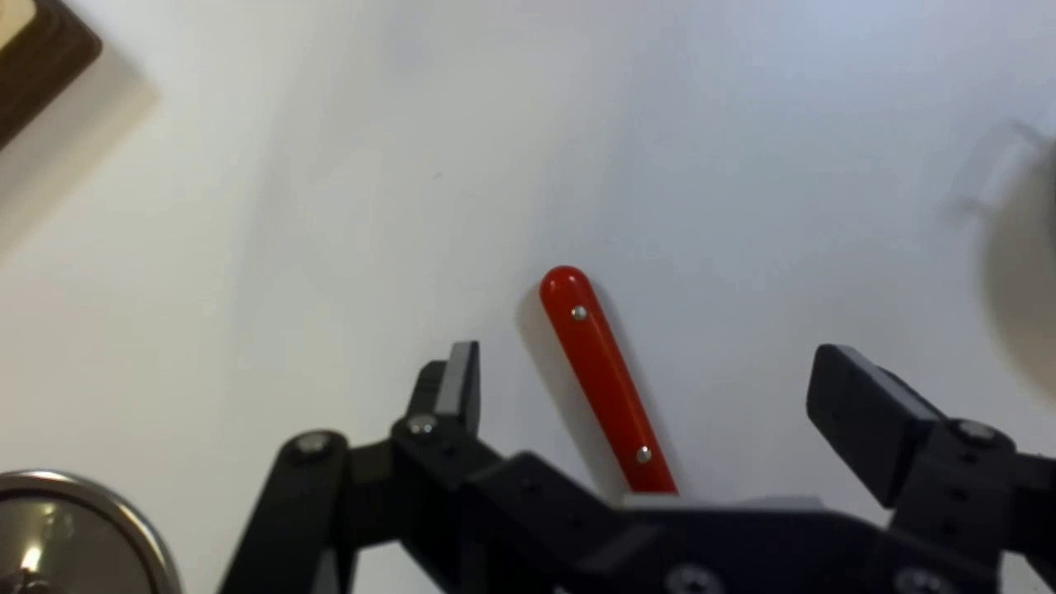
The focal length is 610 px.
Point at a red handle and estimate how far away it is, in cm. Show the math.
Pixel: (566, 294)
Edges: (585, 393), (629, 373)
Span in the image = √((629 − 585)² + (393 − 373)²) = 48 px
Actual span ≈ 1.6 cm
Distance from the camera = focal length × actual span ÷ span in the image = 610 × 1.6 ÷ 48 = 20.3 cm
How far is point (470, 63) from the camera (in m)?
0.21
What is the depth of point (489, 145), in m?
0.21
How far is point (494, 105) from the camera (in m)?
0.21
